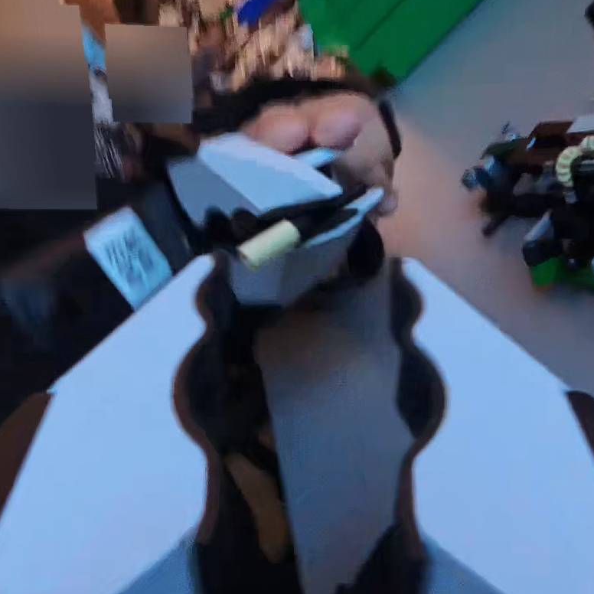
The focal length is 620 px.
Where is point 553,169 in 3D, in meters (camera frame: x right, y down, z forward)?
(0.105, -0.051, 0.253)

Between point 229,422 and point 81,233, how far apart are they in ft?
0.672

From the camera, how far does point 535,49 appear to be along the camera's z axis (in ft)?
1.321

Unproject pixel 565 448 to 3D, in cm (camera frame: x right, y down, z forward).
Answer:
(3.6, 2.1, 8.1)

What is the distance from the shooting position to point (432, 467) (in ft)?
0.259

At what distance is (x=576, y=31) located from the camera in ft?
1.229

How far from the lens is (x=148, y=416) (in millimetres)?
89

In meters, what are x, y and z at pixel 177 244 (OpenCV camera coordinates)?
(-0.057, -0.024, 0.295)

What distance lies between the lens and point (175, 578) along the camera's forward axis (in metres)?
0.068

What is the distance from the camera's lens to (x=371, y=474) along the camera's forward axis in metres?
0.242

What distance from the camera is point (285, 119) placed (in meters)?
0.215

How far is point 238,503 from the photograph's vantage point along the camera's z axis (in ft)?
1.102

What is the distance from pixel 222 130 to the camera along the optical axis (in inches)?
11.64
